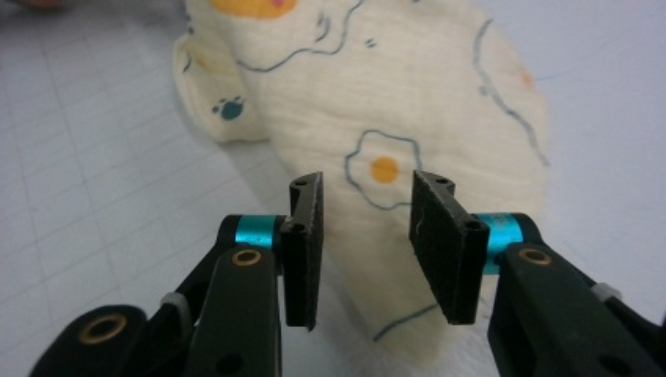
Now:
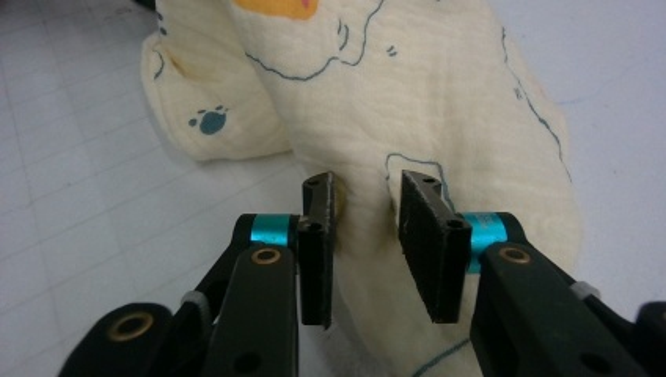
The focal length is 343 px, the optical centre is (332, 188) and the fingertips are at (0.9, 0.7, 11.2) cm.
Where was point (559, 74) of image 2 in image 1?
[538, 55]
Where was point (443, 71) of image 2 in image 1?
[418, 67]
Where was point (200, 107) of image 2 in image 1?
[221, 97]
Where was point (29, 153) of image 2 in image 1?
[80, 142]
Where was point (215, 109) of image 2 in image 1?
[234, 98]
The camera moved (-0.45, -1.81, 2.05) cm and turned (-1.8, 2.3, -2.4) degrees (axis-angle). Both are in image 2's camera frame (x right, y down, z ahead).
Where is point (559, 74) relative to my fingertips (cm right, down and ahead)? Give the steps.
Same point in image 1: (538, 55)
Lens distortion: small
With the camera's turn undone = (538, 55) rotated by (1.8, -2.3, 2.4) degrees = (528, 54)
Disparity in x = 528 − 559 = -31 px
Pixels from centre = 528 − 332 = 196 px
Depth = (focal length × move right − pixels from centre × move ahead) ÷ disparity = (343 × (-0.45) − 196 × 2.05) ÷ (-31) = (-154.35 − 401.8) ÷ (-31) = -556.15 ÷ (-31) = 17.9 cm
Right of the camera ≈ 12.0 cm
Down from the camera ≈ -6.0 cm
From the fingertips = (right, down, depth) − fingertips = (12.0, -6.0, 17.9) − (0.9, 0.7, 11.2) = (11.1, -6.7, 6.7) cm
If I closed now, would that point be between the fingertips? no
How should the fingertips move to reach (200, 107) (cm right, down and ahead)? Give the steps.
Same point in image 1: (221, 97)
Lens distortion: small
With the camera's turn undone = (221, 97) rotated by (1.8, -2.3, 2.4) degrees = (209, 79)
Disparity in y = 79 − 107 = -28 px
Pixels from centre = 79 − 188 = -109 px
Depth = (focal length × move down − pixels from centre × move ahead) ÷ disparity = (343 × (-1.81) − (-109) × 2.05) ÷ (-28) = (-620.83 − (-223.45)) ÷ (-28) = -397.38 ÷ (-28) = 14.2 cm
Right of the camera = (x − centre x) × depth ÷ focal length = (200 − 332) × 14.2 ÷ 343 = -5.5 cm
Down from the camera = (y − centre y) × depth ÷ focal length = (107 − 188) × 14.2 ÷ 343 = -3.4 cm
From the fingertips = (right, down, depth) − fingertips = (-5.5, -3.4, 14.2) − (0.9, 0.7, 11.2) = (-6.4, -4.1, 3.0) cm
If I closed now, would that point be between the fingertips? no
